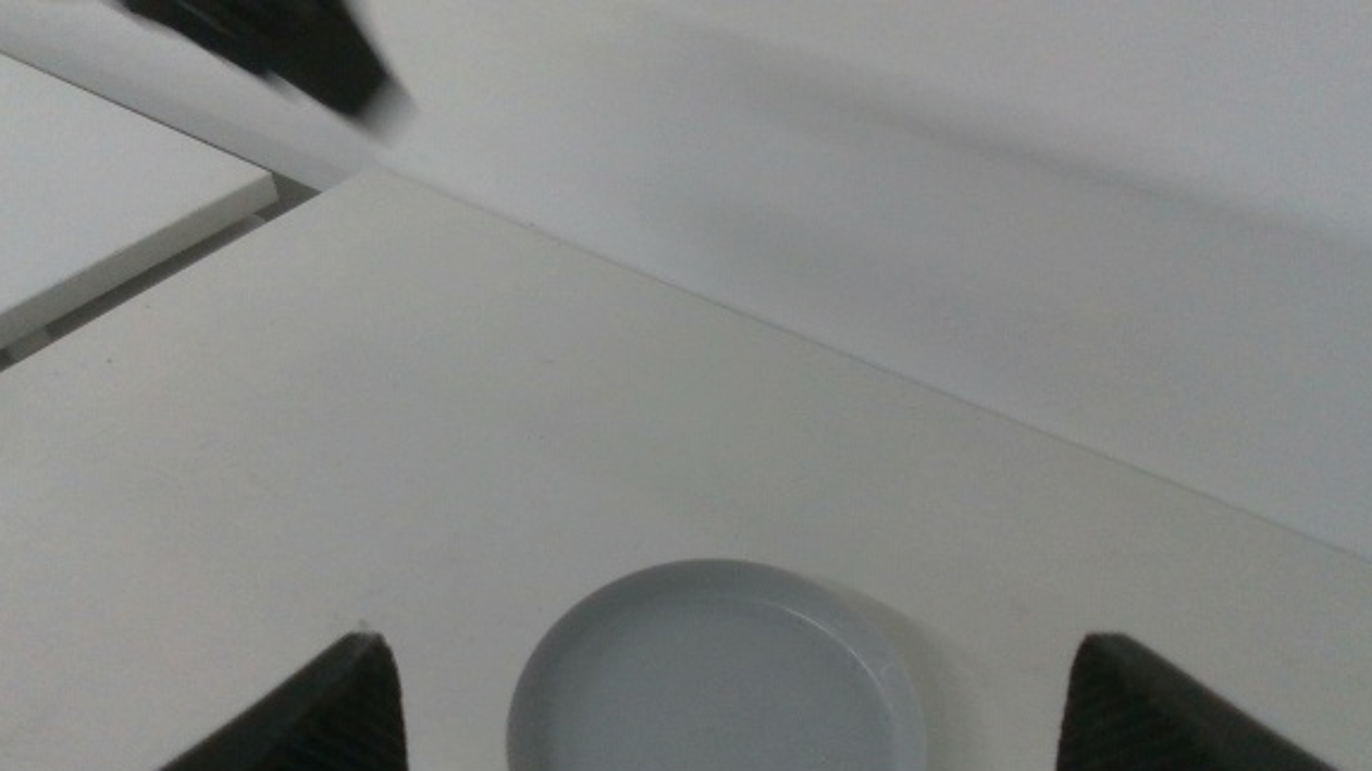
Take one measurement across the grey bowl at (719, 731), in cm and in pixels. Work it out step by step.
Physical span: about 19.2 cm
Edge pixels: (511, 710), (924, 710)
Apparent span = 924 - 511 = 413 px
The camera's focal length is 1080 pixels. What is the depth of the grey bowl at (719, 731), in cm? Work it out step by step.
Distance = focal length * physical span / apparent span = 1080 * 19.2 / 413 = 50.2 cm
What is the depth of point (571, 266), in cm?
77.6
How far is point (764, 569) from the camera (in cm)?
55.7
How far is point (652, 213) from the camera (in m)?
0.77
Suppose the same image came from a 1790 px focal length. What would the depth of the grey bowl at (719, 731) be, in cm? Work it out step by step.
Distance = focal length * physical span / apparent span = 1790 * 19.2 / 413 = 83.2 cm
